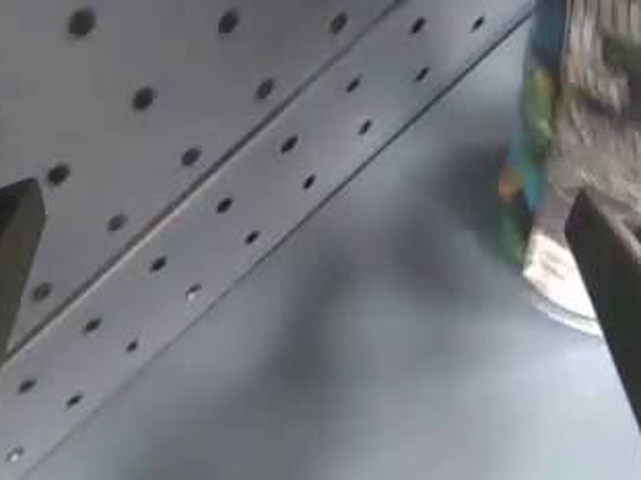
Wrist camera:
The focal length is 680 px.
the surface at (124, 157) vs the surface at (485, 452), which is further away
the surface at (485, 452)

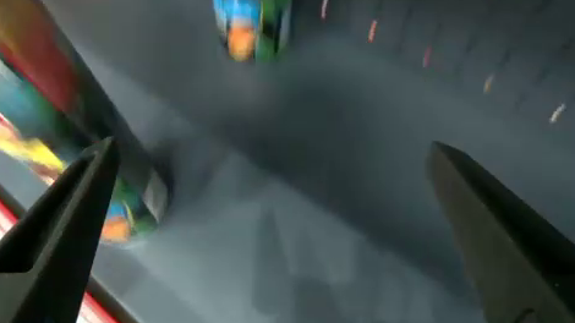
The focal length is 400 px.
the surface at (382, 224) vs the surface at (412, 49), which is further away
the surface at (412, 49)

